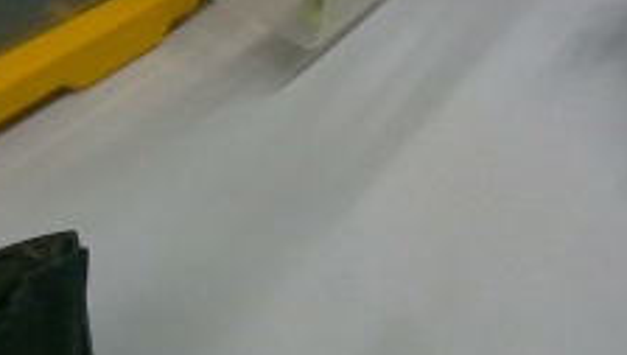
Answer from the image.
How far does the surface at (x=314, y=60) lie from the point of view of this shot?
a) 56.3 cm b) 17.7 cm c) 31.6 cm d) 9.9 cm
c)
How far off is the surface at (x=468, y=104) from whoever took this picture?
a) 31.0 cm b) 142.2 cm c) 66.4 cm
a)
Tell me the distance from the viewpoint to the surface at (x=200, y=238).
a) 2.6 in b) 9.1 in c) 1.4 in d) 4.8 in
b)
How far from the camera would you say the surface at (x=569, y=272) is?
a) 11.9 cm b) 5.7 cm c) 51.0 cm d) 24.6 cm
d)
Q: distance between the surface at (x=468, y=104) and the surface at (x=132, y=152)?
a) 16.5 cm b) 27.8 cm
a)
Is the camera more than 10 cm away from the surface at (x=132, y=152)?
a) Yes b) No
a)
